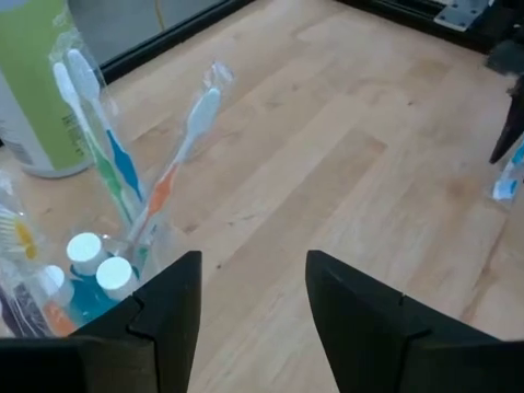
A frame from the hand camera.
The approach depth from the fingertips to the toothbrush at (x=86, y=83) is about 0.144m.
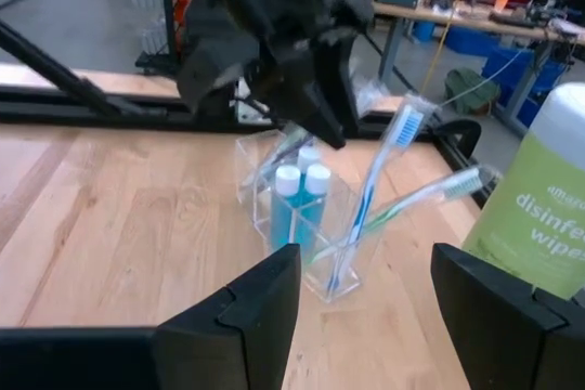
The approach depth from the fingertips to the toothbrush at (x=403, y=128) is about 0.148m.
